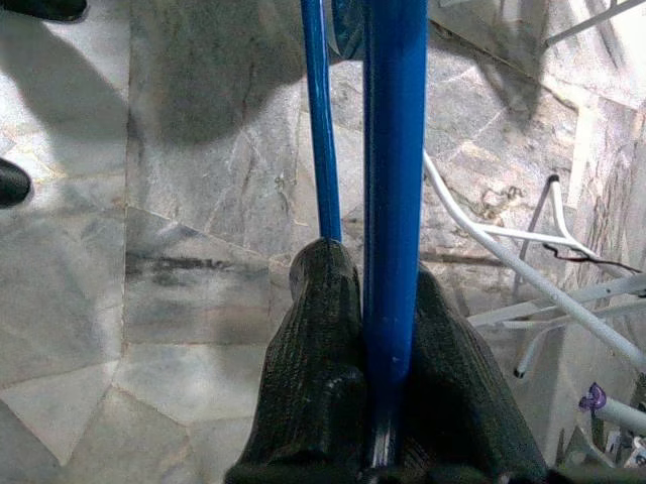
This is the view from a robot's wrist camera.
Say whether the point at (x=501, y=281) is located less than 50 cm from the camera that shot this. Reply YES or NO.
NO

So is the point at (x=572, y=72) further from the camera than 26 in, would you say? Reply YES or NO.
YES

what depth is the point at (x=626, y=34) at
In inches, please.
49.2 in

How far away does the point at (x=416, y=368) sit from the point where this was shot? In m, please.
0.062 m

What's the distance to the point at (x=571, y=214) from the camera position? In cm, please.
121.1 cm

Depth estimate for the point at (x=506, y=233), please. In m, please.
0.893 m

